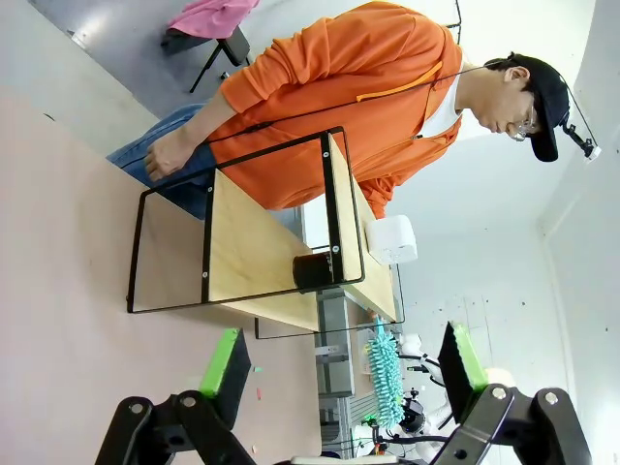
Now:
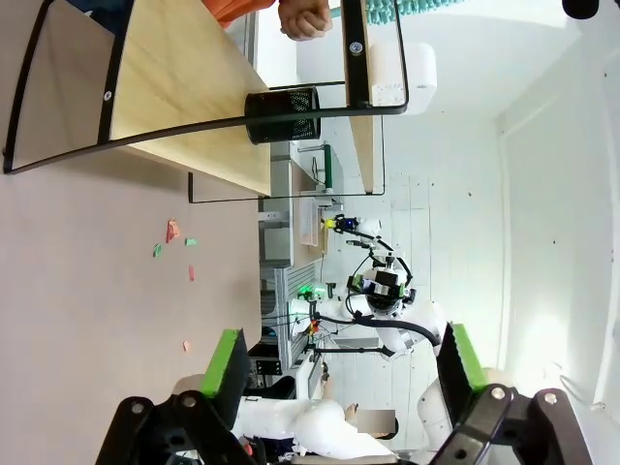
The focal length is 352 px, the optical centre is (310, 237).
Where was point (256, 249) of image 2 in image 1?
[313, 376]
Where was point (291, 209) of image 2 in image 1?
[349, 342]
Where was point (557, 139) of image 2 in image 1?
[591, 228]
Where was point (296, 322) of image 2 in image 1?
[360, 446]
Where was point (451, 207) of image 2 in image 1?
[507, 320]
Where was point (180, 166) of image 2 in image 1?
[249, 313]
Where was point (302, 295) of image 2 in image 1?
[366, 422]
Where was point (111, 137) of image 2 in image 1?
[209, 299]
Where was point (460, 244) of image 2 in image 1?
[520, 354]
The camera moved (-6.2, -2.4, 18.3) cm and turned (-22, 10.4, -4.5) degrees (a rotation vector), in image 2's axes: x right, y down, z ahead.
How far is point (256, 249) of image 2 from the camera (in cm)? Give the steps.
In image 1: (313, 376)
Lens distortion: too large to triangulate
Depth ≈ 101.3 cm
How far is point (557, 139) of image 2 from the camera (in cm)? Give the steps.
In image 1: (591, 228)
Lens distortion: too large to triangulate
Depth ≈ 208.7 cm
